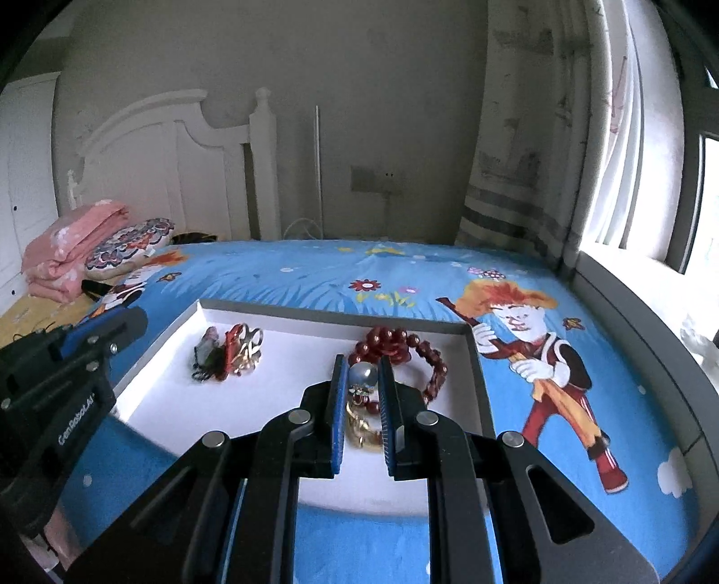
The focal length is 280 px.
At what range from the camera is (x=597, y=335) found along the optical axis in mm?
268

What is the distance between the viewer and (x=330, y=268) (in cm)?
41.8

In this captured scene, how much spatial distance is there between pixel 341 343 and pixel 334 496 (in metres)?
0.149

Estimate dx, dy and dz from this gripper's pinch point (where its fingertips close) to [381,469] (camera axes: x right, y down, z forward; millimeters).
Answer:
(12, 78, 29)

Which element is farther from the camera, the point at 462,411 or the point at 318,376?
the point at 318,376

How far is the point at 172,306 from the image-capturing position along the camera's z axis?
1.069 feet

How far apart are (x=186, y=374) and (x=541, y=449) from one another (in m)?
0.318

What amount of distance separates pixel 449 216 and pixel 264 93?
2.562 ft

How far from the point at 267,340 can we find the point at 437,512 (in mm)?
250

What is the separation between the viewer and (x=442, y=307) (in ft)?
1.080

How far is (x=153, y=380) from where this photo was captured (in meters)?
0.204

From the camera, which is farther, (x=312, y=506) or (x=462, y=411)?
(x=462, y=411)

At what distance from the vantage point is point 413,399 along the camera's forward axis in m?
0.088

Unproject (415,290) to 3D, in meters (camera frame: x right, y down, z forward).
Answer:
(0.072, -0.009, 0.364)

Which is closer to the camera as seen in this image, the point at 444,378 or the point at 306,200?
the point at 444,378

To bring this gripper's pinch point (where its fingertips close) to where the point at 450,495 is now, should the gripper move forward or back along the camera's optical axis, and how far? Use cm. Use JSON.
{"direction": "back", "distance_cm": 8.3}

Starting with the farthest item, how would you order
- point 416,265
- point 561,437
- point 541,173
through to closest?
point 541,173 > point 416,265 > point 561,437

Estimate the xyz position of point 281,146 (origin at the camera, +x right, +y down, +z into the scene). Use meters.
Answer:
(-0.276, -0.523, 0.834)

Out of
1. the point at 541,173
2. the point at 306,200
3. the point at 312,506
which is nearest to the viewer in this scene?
the point at 312,506

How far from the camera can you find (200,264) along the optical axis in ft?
1.393

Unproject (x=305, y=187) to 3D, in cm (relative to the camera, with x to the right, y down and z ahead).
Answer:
(-19.5, -38.4, 90.5)

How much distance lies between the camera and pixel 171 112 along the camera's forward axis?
2.380 feet

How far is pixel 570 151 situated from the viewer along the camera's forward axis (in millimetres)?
323

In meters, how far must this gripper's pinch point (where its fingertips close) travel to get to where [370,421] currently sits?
0.079

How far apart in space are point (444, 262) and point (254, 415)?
36.6 cm

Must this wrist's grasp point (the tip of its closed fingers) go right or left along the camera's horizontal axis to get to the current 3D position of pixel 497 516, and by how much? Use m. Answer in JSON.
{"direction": "right", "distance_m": 0.034}

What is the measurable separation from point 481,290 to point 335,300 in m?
0.200
